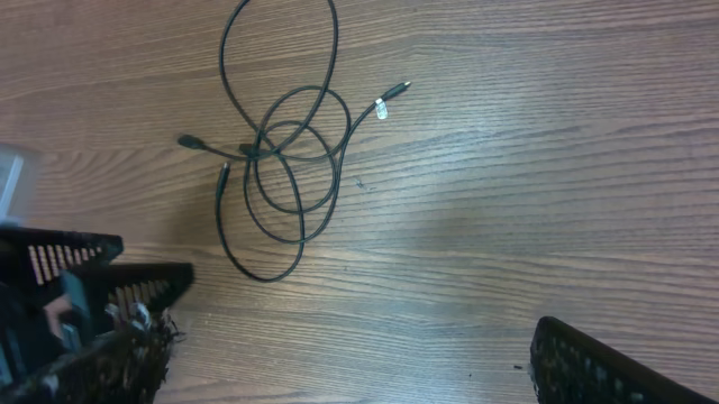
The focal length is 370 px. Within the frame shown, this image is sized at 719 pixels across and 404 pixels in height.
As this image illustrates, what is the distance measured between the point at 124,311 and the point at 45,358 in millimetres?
40

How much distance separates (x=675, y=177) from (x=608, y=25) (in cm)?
15.0

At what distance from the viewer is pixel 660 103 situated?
1.055 feet

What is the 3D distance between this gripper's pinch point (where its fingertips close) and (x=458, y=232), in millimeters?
290

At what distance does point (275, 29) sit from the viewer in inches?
16.16

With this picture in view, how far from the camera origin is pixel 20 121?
0.508 meters

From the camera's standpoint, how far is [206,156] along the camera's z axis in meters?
0.436

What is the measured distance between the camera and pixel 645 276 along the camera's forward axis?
32.7 cm

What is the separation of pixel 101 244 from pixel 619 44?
47.6 centimetres

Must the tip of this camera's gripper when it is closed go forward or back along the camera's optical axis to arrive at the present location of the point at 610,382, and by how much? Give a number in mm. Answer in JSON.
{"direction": "back", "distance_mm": 28}

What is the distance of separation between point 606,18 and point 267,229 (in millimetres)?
396

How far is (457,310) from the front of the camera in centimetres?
36.8

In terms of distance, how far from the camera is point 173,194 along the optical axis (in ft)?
1.468

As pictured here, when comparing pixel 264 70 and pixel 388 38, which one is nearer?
pixel 388 38

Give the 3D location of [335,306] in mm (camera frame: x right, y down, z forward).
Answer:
(-23, 117, 399)

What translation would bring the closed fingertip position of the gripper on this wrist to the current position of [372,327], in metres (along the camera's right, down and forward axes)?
(0.017, 0.101, 0.295)

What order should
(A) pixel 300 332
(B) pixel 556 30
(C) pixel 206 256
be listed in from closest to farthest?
(B) pixel 556 30 → (A) pixel 300 332 → (C) pixel 206 256

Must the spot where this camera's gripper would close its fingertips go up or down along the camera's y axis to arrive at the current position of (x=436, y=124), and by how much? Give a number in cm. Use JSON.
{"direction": "up", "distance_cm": 11.2}

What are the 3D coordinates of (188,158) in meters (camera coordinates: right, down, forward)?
(-0.204, -0.051, 0.442)

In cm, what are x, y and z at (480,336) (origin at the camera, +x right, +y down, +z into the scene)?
(12.4, 13.6, 36.3)

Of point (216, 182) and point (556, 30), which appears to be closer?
point (556, 30)

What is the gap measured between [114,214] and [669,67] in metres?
0.626

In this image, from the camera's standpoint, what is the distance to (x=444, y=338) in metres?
0.372

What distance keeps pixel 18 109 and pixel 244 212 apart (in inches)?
15.08

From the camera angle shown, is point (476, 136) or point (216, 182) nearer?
point (476, 136)

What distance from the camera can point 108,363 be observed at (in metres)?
0.069

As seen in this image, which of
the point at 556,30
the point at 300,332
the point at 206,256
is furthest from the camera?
the point at 206,256
